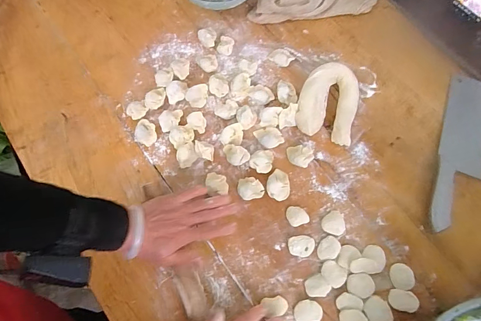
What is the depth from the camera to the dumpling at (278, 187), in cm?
53.3
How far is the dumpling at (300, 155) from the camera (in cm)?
54.5
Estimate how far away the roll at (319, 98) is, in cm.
56.7
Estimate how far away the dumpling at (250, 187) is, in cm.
53.2
